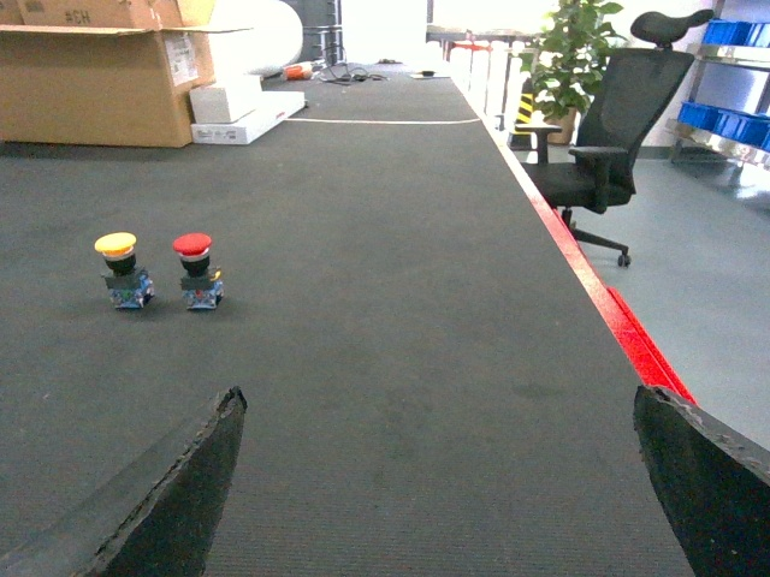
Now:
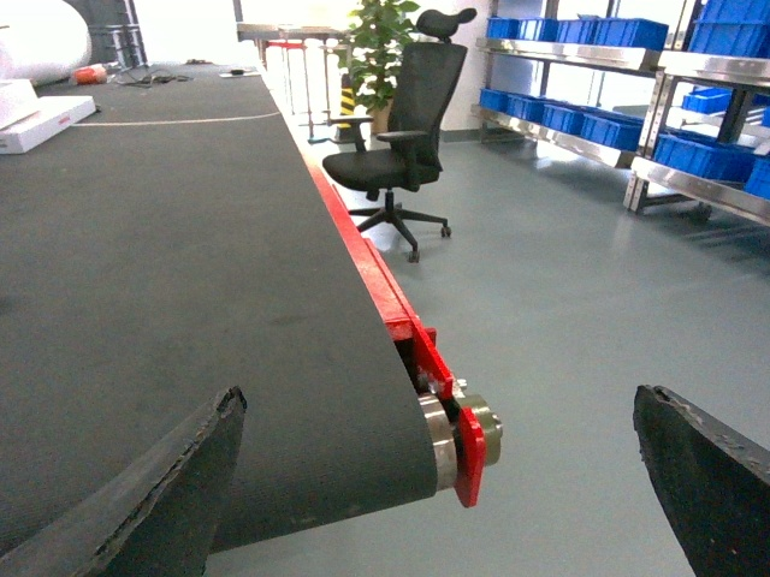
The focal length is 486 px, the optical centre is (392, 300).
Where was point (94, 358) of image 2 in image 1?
[325, 399]
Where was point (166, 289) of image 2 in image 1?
[390, 319]
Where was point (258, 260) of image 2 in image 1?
[484, 297]
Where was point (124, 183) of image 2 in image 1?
[335, 184]
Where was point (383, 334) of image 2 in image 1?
hidden
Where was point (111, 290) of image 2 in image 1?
[334, 310]
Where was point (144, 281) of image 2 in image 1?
[366, 305]
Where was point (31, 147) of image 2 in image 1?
[253, 139]
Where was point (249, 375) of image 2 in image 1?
[503, 464]
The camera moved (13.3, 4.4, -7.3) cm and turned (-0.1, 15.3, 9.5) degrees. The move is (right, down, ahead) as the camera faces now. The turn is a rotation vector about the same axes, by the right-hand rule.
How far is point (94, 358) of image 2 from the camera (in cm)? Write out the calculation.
In image 1: (325, 399)
Lens distortion: small
With the camera's turn undone = (325, 399) rotated by (0.1, -15.3, -9.5) degrees = (204, 427)
Parallax in x = 204 - 94 = 110 px
Pixels from centre = 204 - 392 = -188 px
Depth = (focal length * move right - pixels from centre * move ahead) / parallax = (486 * 13.3 - (-188) * (-7.3)) / 110 = (6463.8 - 1372.4) / 110 = 5091.4 / 110 = 46.3 cm
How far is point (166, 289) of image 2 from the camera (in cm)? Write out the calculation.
In image 1: (390, 319)
Lens distortion: small
With the camera's turn undone = (390, 319) rotated by (0.1, -15.3, -9.5) degrees = (261, 330)
Parallax in x = 261 - 166 = 95 px
Pixels from centre = 261 - 392 = -131 px
Depth = (focal length * move right - pixels from centre * move ahead) / parallax = (486 * 13.3 - (-131) * (-7.3)) / 95 = (6463.8 - 956.3) / 95 = 5507.5 / 95 = 58.0 cm
